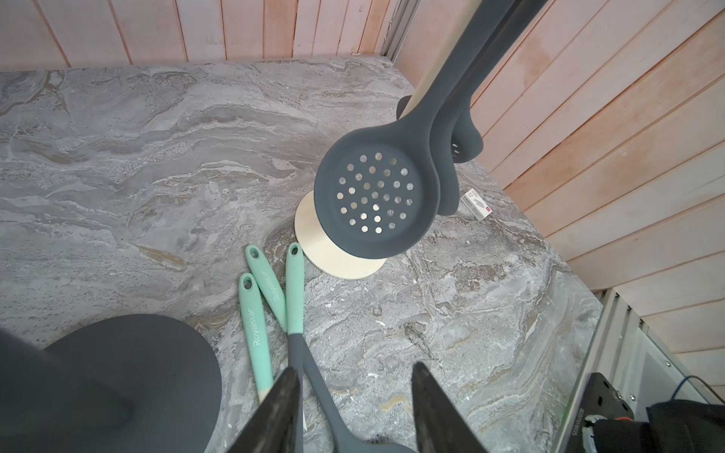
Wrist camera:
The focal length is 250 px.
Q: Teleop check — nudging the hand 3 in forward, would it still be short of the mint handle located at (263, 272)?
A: yes
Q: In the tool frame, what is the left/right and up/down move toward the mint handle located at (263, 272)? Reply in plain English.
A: It's 4.0 in to the left and 2.9 in down.
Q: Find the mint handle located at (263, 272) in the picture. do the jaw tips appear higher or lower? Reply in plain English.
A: In the picture, the jaw tips appear lower than the mint handle located at (263, 272).
